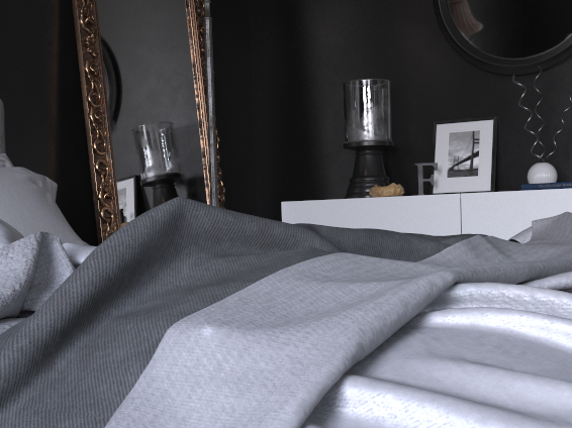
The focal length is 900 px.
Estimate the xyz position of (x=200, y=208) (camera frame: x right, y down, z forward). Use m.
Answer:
(-0.11, -0.01, 1.20)

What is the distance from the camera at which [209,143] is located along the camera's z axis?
146 inches

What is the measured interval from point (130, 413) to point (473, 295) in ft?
1.40

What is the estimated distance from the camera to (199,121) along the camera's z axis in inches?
183

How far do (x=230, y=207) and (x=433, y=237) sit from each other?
10.2 feet

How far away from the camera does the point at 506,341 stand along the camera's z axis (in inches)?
36.1

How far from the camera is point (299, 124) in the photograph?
5173mm

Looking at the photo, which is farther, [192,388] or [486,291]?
[486,291]

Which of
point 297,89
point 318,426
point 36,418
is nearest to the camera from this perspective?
point 318,426

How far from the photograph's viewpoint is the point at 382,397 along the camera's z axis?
2.60ft

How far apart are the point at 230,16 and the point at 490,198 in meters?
1.99

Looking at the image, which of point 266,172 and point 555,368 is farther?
point 266,172

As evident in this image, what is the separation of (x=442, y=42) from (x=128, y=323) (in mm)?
4009

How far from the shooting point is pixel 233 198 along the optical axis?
201 inches

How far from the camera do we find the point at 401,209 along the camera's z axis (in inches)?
164

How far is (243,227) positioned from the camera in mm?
1225

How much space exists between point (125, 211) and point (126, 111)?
0.47 meters

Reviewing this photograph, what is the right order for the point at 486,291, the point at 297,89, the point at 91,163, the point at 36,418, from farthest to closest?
the point at 297,89 > the point at 91,163 > the point at 486,291 > the point at 36,418

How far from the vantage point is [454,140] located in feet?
15.3

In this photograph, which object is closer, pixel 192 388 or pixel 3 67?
pixel 192 388

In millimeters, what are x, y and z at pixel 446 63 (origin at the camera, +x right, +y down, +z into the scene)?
(841, -792, 4744)

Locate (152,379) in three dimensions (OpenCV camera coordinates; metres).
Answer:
(-0.13, 0.16, 0.88)

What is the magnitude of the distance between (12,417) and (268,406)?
1.02ft
